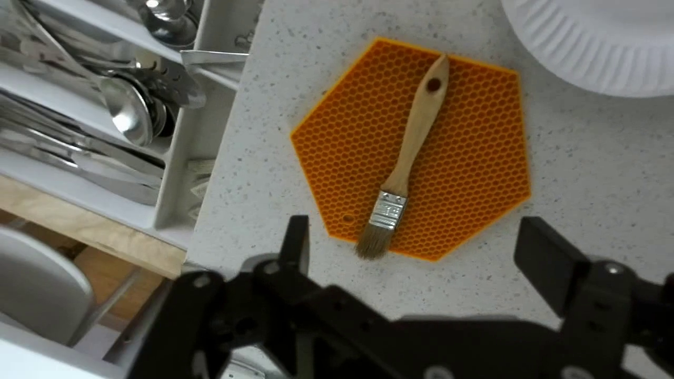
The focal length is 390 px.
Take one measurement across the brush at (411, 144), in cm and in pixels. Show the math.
Physical size ≈ 17.0 cm
Endpoints: (368, 259), (446, 56)
Apparent size = √((446 - 368)² + (259 - 56)²) = 217 px
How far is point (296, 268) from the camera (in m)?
0.122
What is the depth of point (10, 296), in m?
0.989
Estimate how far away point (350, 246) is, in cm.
34.7
